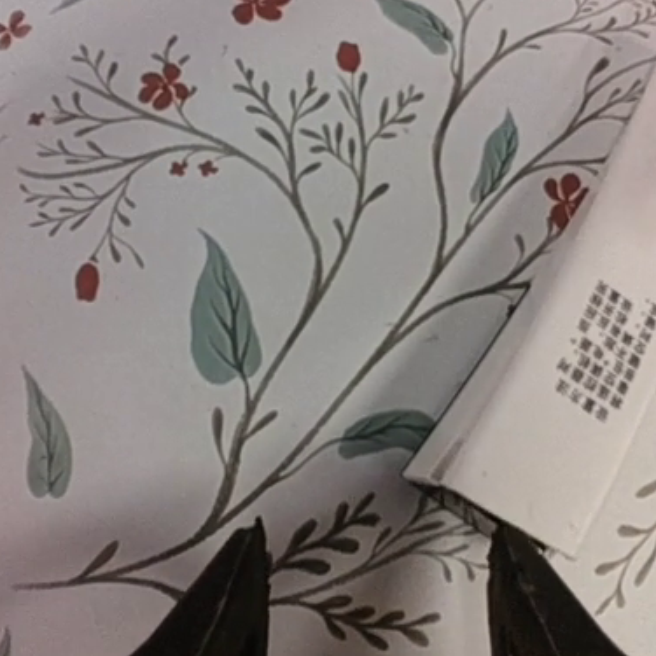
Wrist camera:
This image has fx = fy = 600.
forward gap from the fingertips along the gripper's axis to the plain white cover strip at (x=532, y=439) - 0.011 m
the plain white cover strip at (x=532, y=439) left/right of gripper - right
